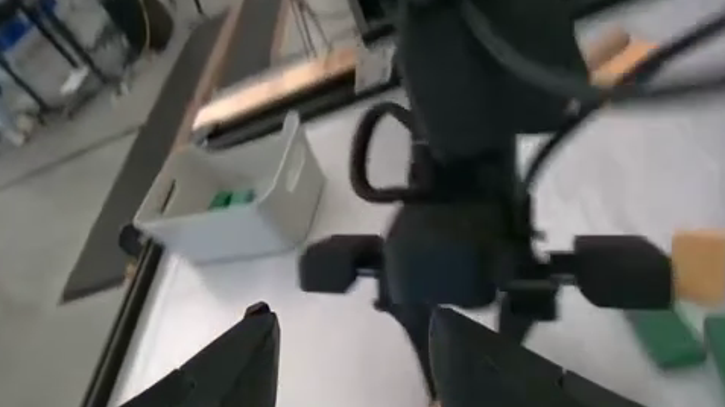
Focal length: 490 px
Coming at the tan block at (704,246) from the side nearest the gripper: is that from the right or left in the image?
1: left 2: right
1
If you kept only the pixel columns with index below width / 2, would the tan block at (704,246) still be visible?
1: no 2: yes
1
